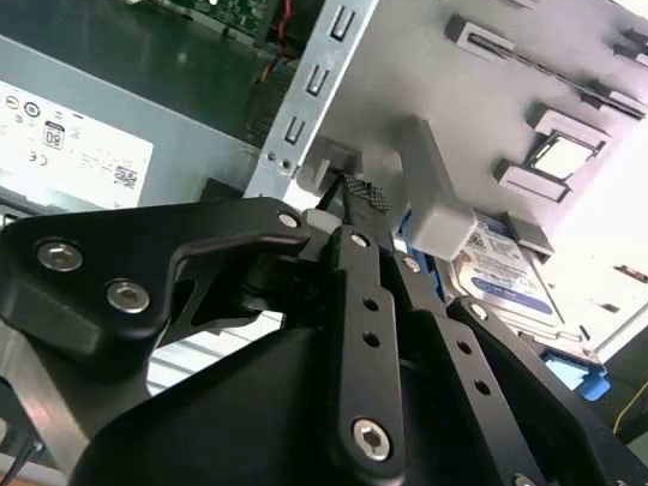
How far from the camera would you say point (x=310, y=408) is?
7.4 centimetres
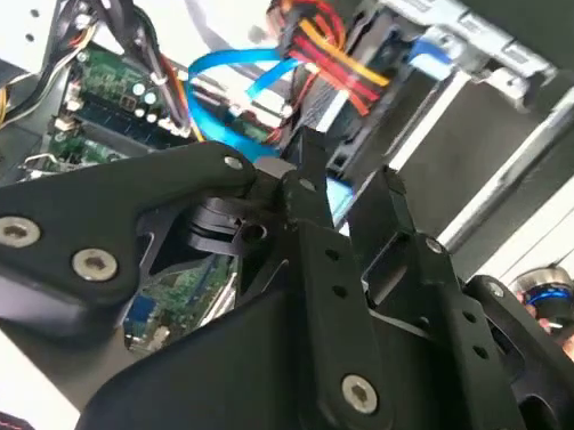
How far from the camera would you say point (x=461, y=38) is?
17.3 centimetres
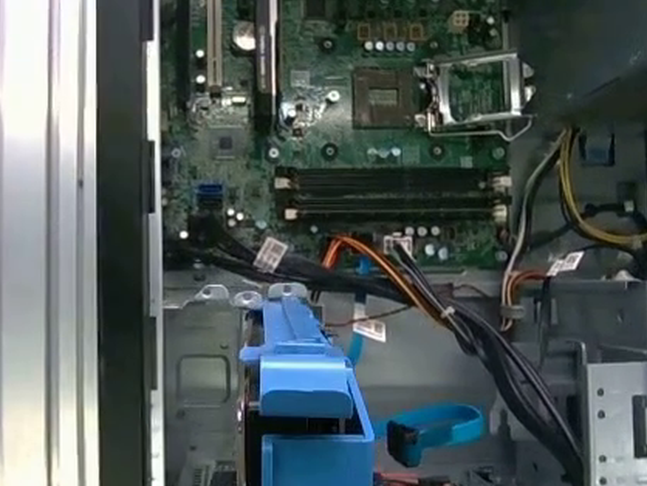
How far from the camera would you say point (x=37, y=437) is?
40.4 centimetres
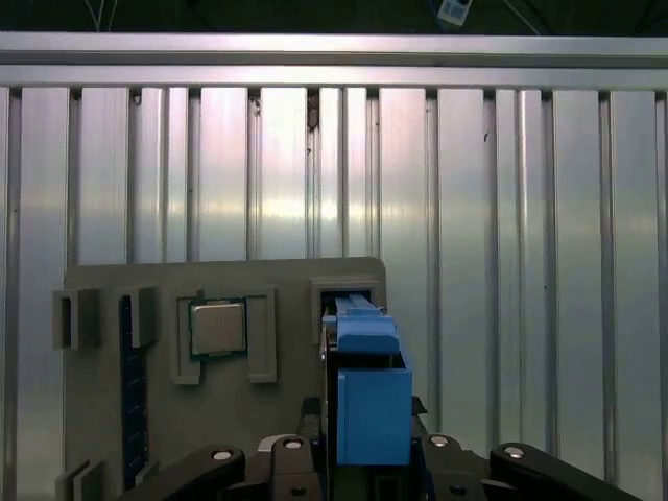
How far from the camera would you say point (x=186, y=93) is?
27.7 centimetres
